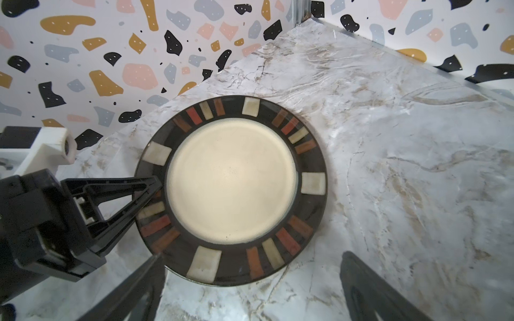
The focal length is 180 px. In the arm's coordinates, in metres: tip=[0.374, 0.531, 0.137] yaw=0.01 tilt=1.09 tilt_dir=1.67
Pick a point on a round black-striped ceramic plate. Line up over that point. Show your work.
Round black-striped ceramic plate: pixel (209, 263)
Where the gripper would land: (269, 277)
Error right in the picture: about -0.057 m
Error up in the picture: about 0.011 m
Picture right, in the arm's axes = (cos(yaw), sin(yaw)) = (cos(0.01), sin(0.01)) = (1.000, 0.010)
Picture up, in the arm's axes = (-sin(yaw), cos(yaw)) = (-0.010, 1.000)
Move = error right * picture right + error up * picture up = -0.057 * (1.000, 0.010) + 0.011 * (-0.010, 1.000) = (-0.057, 0.010) m
Target = tip + move = (0.374, 0.531) + (-0.057, 0.010) = (0.317, 0.541) m
Distance to move = sqrt((-0.057)^2 + 0.010^2) = 0.058 m
Lined up to begin with (within 0.02 m)? 0.058 >= 0.02, so no
